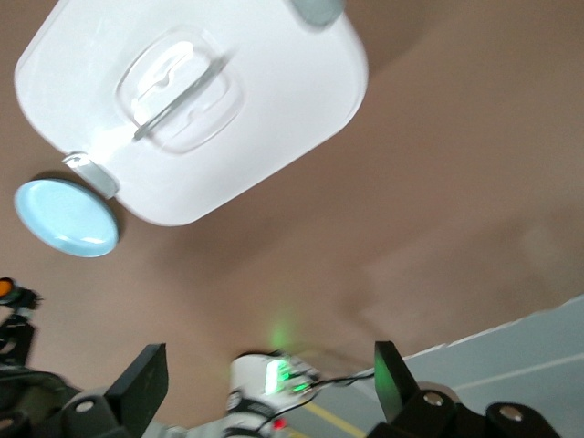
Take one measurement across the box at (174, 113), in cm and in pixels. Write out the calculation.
True size ~ 34.6 cm
Opposite edges: (24, 113), (355, 113)
Apparent size = 355 - 24 = 331 px
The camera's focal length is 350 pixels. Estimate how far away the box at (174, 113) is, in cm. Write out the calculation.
Depth = focal length * true size / apparent size = 350 * 34.6 / 331 = 36.6 cm
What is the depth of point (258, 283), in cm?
75.1
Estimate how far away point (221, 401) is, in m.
1.153
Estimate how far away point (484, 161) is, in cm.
52.3
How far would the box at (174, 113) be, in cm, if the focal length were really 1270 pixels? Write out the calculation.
Depth = focal length * true size / apparent size = 1270 * 34.6 / 331 = 132.8 cm
